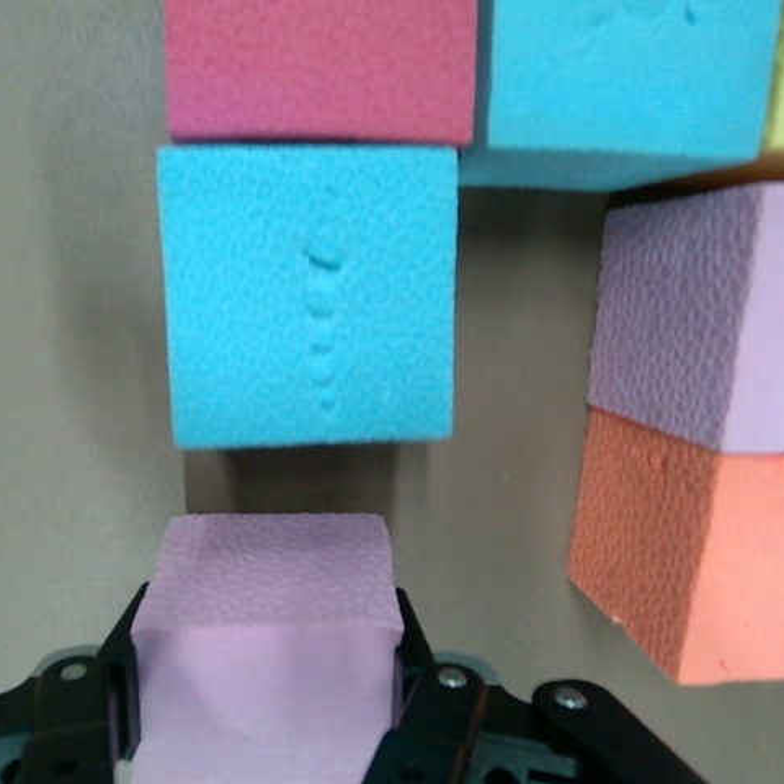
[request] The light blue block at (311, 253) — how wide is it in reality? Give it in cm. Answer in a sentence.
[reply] In reality, the light blue block at (311, 253) is 5.8 cm wide.
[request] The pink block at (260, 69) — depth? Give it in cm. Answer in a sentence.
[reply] Along the camera's viewing axis, the pink block at (260, 69) is 11.8 cm out.
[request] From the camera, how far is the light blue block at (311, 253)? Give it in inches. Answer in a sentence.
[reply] Looking through the camera, the light blue block at (311, 253) is about 4.9 in away.
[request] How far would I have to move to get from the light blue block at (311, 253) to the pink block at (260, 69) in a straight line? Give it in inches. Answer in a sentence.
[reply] From the light blue block at (311, 253) to the pink block at (260, 69) it is 1.4 in.
